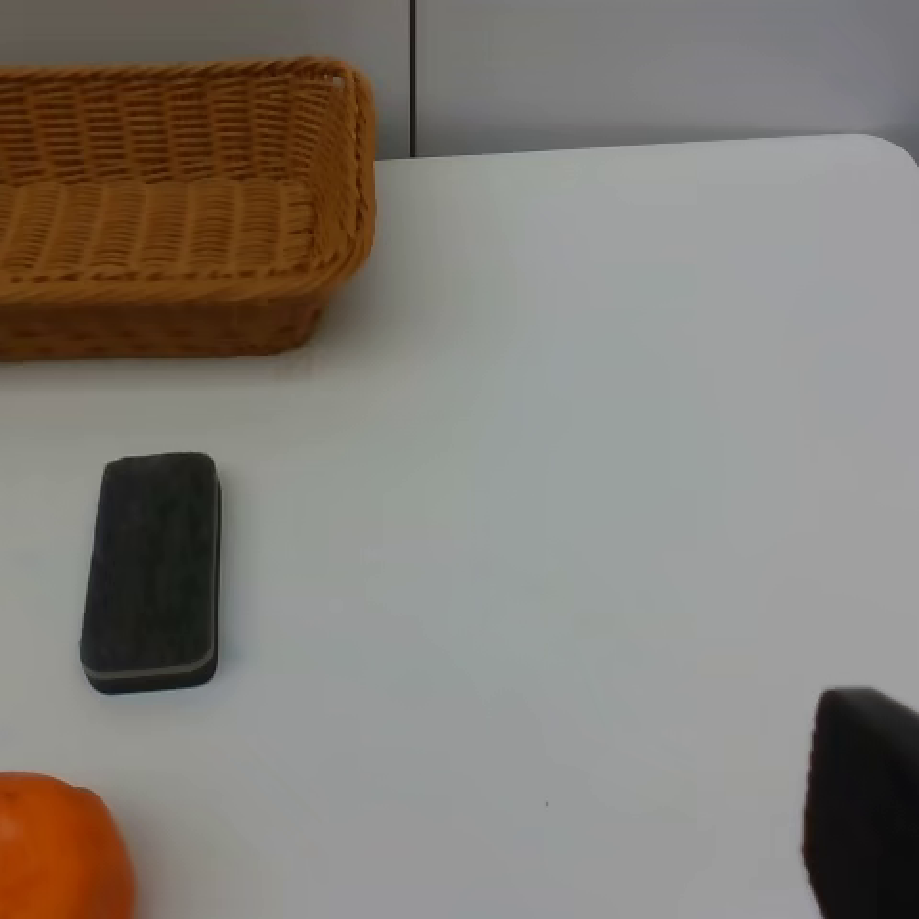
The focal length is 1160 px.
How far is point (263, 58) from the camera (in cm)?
65.5
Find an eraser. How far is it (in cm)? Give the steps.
Position in the image: (152, 569)
Edges: (90, 572), (218, 574)
Size in pixels = √((218 - 90)² + (574 - 572)²) = 128 px
Real size ≈ 5.0 cm
Distance = focal length · real size / size in pixels = 1160 · 5.0 / 128 = 45.3 cm
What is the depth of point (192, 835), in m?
0.40
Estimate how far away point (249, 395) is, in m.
0.54
